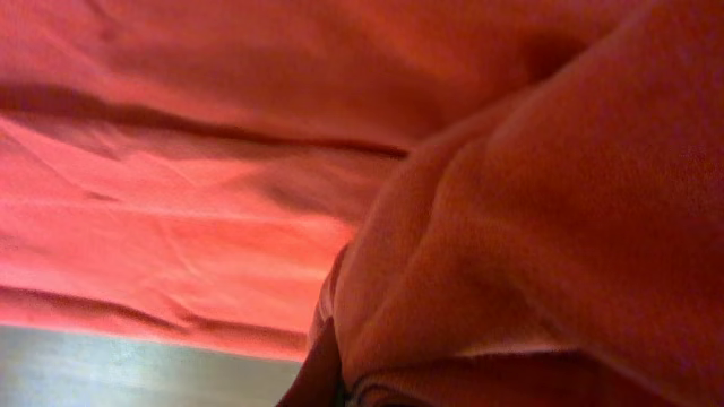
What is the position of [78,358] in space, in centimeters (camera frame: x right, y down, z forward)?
(-17.3, 9.7, 22.5)

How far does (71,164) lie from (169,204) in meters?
0.04

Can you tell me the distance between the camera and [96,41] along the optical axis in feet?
0.39

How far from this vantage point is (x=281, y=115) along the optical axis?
0.419ft

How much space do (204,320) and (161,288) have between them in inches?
1.13

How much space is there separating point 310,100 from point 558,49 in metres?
0.08

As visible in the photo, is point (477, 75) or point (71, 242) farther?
point (71, 242)

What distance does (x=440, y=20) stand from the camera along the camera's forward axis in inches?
4.33

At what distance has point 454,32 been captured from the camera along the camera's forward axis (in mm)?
111

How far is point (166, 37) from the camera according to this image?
0.387ft

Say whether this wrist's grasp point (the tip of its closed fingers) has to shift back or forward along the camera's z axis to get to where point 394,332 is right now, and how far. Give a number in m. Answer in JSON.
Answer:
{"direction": "back", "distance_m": 0.020}

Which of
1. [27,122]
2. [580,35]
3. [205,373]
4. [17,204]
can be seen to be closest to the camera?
[580,35]

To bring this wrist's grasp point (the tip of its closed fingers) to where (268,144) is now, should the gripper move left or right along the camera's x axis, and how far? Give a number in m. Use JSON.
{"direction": "left", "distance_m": 0.033}

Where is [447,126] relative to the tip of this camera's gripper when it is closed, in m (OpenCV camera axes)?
(0.030, -0.061, 0.030)

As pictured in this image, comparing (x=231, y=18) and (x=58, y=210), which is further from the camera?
(x=58, y=210)

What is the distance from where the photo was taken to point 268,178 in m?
0.14

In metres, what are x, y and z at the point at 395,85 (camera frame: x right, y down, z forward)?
(0.012, -0.038, 0.121)

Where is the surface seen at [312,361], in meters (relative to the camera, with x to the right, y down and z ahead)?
(-0.009, 0.030, 0.068)

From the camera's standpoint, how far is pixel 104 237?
0.541 feet

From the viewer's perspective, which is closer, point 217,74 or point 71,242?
point 217,74

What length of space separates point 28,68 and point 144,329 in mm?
138

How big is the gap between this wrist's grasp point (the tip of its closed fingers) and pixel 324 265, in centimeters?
6.8

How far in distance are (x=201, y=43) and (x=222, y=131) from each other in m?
0.03

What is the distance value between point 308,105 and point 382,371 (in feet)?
0.30

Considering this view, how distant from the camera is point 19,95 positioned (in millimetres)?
131

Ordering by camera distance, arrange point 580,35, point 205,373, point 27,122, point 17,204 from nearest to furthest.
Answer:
point 580,35 → point 27,122 → point 17,204 → point 205,373

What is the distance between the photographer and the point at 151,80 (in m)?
0.12
